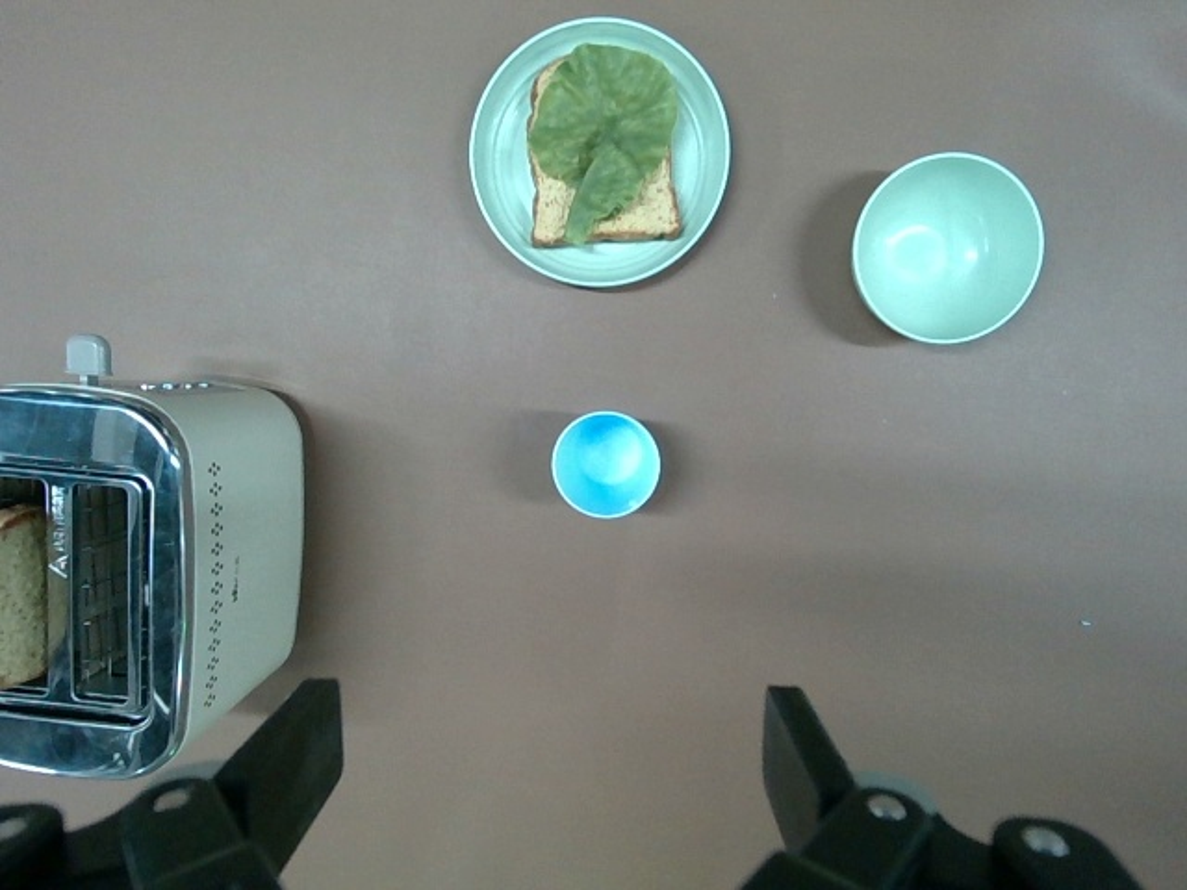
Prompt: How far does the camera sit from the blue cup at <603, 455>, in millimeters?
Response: Around 588 mm

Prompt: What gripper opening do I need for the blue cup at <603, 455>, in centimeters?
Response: Around 8.3 cm

